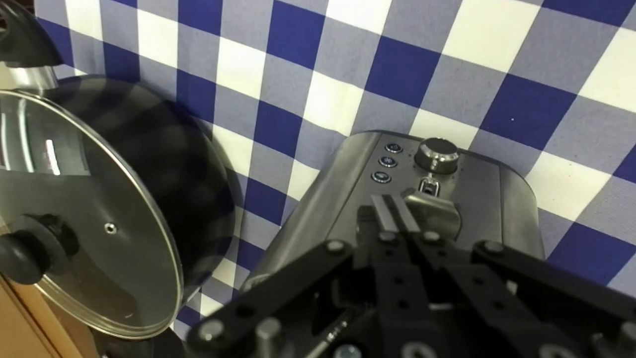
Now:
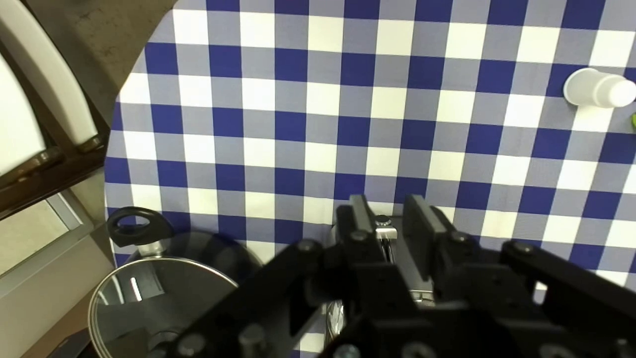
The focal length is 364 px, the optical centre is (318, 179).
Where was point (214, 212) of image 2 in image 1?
[173, 62]
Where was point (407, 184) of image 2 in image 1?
[521, 98]
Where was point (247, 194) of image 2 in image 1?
[223, 42]
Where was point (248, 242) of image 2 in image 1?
[215, 128]
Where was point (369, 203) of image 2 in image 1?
[429, 116]
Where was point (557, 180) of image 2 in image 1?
out of view
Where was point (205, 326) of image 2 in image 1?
on the gripper
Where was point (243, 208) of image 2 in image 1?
[213, 66]
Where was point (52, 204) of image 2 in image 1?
hidden
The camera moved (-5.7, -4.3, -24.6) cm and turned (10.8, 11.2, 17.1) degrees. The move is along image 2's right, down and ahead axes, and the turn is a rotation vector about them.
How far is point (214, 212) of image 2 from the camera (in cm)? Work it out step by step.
Match in image 1: (173, 62)
Lens distortion: small
Without the rotation = (173, 62) rotated by (-10.8, -11.2, -17.1) degrees = (69, 186)
Parallax in x = 69 - 214 = -145 px
Pixels from centre = 69 - 318 = -249 px
Depth = (focal length · move right - pixels from centre · move ahead) / parallax = (364 · (-5.7) - (-249) · (-24.6)) / (-145) = (-2074.8 - 6125.4) / (-145) = -8200.2 / (-145) = 56.6 cm
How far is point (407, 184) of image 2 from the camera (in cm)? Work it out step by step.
Match in image 1: (521, 98)
Lens distortion: small
Without the rotation = (521, 98) rotated by (-10.8, -11.2, -17.1) degrees = (413, 131)
Parallax in y = 131 - 184 = -53 px
Pixels from centre = 131 - 179 = -48 px
Depth = (focal length · move down - pixels from centre · move ahead) / parallax = (364 · (-4.3) - (-48) · (-24.6)) / (-53) = (-1565.2 - 1180.8) / (-53) = -2746 / (-53) = 51.8 cm
